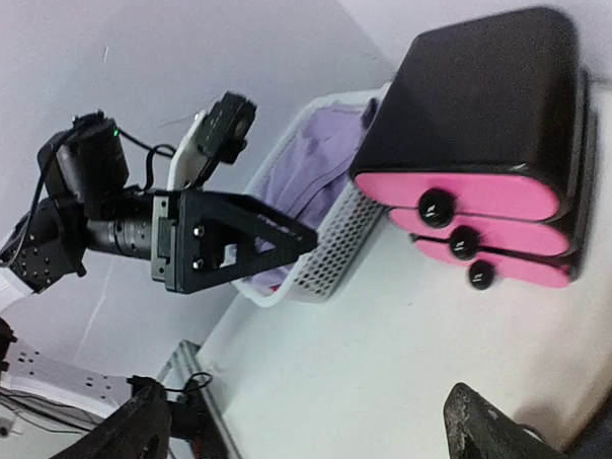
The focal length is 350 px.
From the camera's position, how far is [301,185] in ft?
1.744

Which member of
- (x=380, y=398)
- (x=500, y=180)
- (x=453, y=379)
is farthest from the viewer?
(x=380, y=398)

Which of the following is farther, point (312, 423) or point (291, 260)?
point (312, 423)

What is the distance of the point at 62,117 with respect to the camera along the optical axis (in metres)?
0.444

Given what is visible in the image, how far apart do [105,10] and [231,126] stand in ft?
1.387

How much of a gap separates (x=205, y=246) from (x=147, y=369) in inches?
23.45

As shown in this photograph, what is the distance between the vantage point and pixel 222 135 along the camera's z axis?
24.2cm

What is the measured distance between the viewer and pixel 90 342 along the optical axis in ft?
1.893

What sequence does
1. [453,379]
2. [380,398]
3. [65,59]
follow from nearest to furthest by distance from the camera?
1. [453,379]
2. [380,398]
3. [65,59]

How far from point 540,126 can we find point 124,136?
1.834 feet

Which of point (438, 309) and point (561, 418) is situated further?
point (438, 309)

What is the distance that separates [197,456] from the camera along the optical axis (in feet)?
1.525

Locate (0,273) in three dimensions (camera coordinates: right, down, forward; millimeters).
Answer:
(-292, 41, 242)

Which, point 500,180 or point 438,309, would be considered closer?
point 500,180

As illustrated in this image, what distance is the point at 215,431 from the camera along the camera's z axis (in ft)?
1.596

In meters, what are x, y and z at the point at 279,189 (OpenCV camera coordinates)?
(-0.044, -0.064, 0.565)

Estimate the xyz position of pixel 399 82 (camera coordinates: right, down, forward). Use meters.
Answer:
(0.091, -0.143, 0.312)

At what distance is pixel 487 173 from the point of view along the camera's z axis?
0.200 meters

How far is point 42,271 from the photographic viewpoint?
250 mm

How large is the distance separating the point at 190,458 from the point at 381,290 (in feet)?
1.443

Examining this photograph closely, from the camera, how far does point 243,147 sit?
27.4 cm

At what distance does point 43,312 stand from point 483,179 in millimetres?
706

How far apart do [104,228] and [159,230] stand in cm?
7.9
